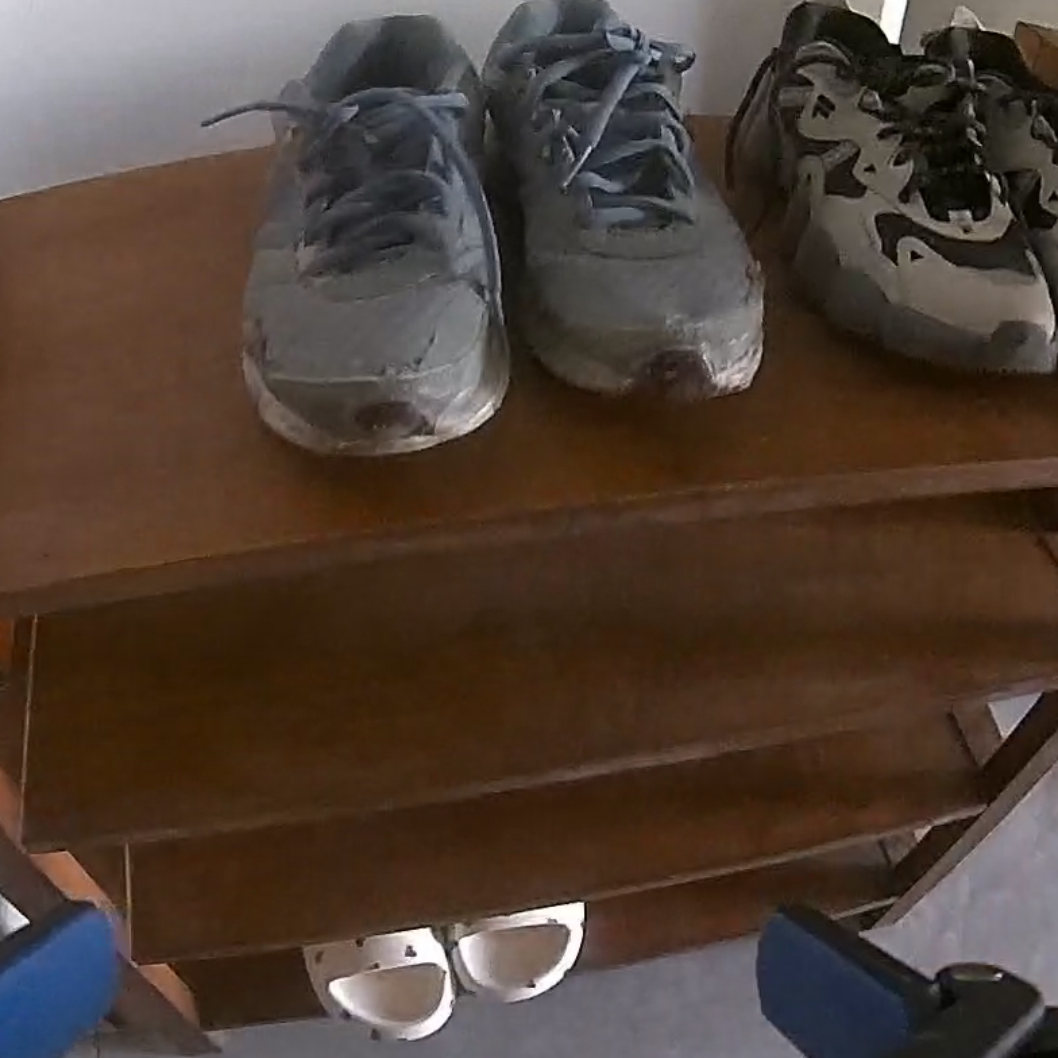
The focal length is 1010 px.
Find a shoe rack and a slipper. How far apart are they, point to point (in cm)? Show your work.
Shoe rack: at (679, 670), depth ≈ 51.0 cm
Slipper: at (379, 980), depth ≈ 75.3 cm
Offset across the image ≈ 29.4 cm
Depth offset = 75.3 − 51.0 = 24.3 cm
Distance = √(offset across the image² + depth offset²) = √(29.4² + 24.3²) = 38.1 cm
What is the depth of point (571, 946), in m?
0.777
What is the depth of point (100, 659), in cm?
52.0
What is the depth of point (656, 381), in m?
0.315
